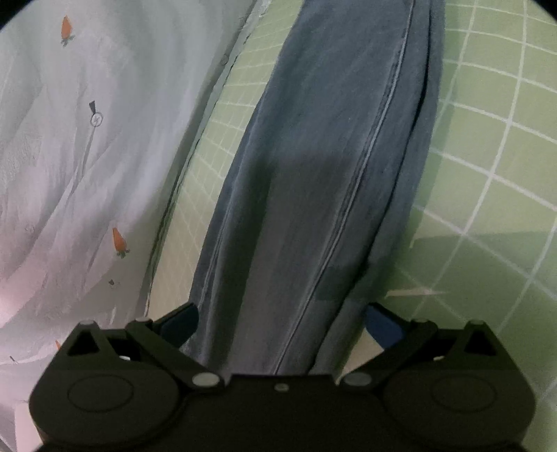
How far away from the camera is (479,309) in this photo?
0.10 m

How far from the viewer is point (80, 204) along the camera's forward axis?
15.90 inches

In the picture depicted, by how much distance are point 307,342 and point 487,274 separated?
0.385ft

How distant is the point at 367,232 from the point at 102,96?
0.50m

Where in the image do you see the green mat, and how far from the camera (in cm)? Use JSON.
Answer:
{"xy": [487, 173], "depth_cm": 10.7}

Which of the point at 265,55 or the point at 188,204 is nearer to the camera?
the point at 265,55

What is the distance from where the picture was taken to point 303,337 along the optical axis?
162 mm

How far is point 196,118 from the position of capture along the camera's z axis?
1.504 feet

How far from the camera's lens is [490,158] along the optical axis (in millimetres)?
106

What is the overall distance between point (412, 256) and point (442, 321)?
0.140ft

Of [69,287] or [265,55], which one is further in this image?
[69,287]

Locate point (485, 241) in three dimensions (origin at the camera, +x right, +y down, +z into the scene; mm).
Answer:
(106, 0, 107)

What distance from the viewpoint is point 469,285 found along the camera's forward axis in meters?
0.11

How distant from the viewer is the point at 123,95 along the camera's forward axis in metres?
0.35

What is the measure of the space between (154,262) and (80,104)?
0.41 meters

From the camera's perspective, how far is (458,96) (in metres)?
0.12

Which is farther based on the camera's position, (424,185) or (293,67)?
(293,67)

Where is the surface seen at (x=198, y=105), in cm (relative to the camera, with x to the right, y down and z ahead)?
(-16.9, -27.4, 44.6)
